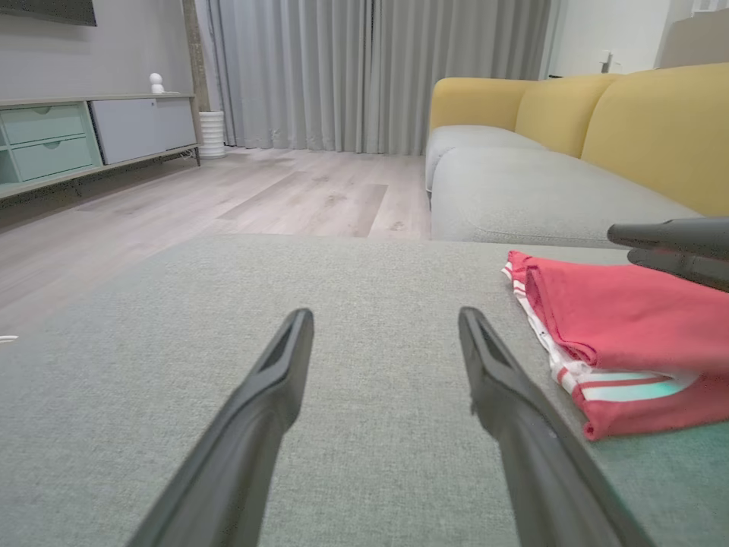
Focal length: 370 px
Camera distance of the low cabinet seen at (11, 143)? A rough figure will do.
about 155 cm
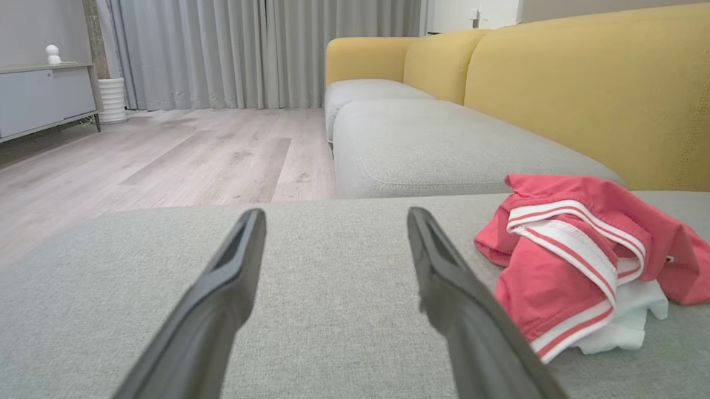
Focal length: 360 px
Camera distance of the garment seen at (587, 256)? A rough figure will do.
about 24 cm
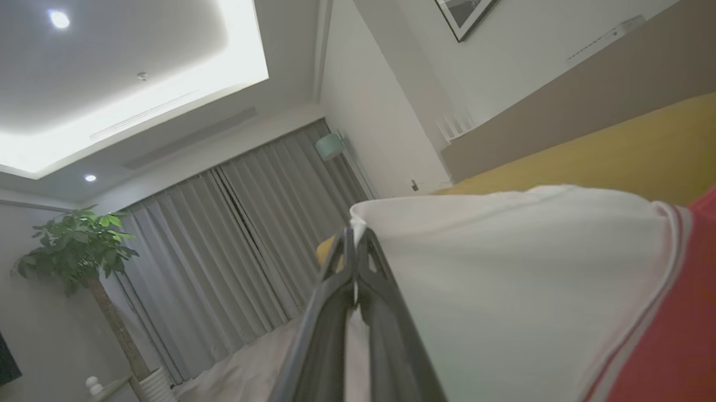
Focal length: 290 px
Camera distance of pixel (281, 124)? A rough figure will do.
about 360 cm
